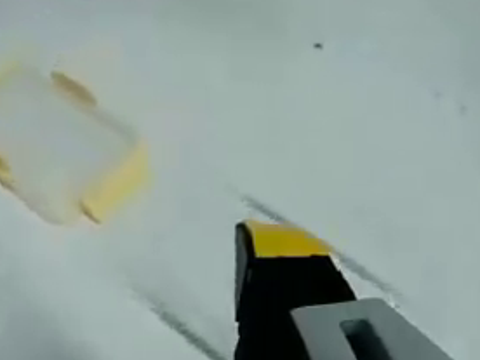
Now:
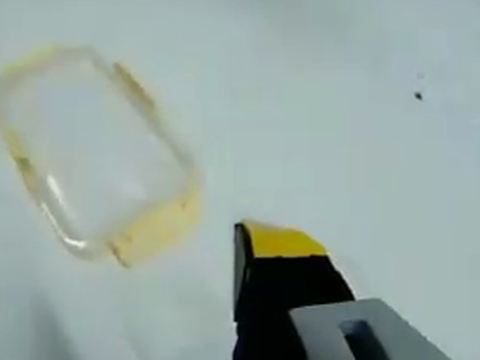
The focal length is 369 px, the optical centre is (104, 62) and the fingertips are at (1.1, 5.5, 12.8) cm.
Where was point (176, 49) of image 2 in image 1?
[102, 54]
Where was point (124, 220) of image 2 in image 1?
[88, 189]
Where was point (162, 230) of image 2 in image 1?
[121, 190]
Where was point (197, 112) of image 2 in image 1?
[130, 98]
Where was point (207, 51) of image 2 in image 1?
[129, 51]
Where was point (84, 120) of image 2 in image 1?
[36, 121]
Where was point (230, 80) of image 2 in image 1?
[153, 70]
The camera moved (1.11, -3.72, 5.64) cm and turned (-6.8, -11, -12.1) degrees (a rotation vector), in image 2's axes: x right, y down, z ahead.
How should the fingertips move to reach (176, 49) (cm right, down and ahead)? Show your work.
In image 1: (102, 54)
Lens distortion: small
Corrected for the turn = (102, 54) rotated by (6.8, 11, 12.1) degrees = (180, 17)
Shift in y = 17 - 49 = -32 px
Pixels from centre = 17 - 62 = -45 px
Depth = (focal length * move down - pixels from centre * move ahead) / shift = (369 * (-3.72) - (-45) * 5.64) / (-32) = (-1372.68 - (-253.8)) / (-32) = -1118.88 / (-32) = 35.0 cm
Right of the camera = (x - centre x) * depth / focal length = (176 - 104) * 35.0 / 369 = 6.8 cm
Down from the camera = (y - centre y) * depth / focal length = (49 - 62) * 35.0 / 369 = -1.2 cm
Offset = (right, down, depth) - fingertips = (6.8, -1.2, 35.0) - (1.1, 5.5, 12.8) = (5.7, -6.7, 22.2) cm
Between the fingers? no
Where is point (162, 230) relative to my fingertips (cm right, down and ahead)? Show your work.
In image 1: (121, 190)
Lens distortion: too large to triangulate
Depth: about 21.3 cm
Right of the camera: about 3.6 cm
Down from the camera: about 10.6 cm
Offset = (right, down, depth) - fingertips = (3.6, 10.6, 21.3) - (1.1, 5.5, 12.8) = (2.5, 5.1, 8.5) cm
Between the fingers? no
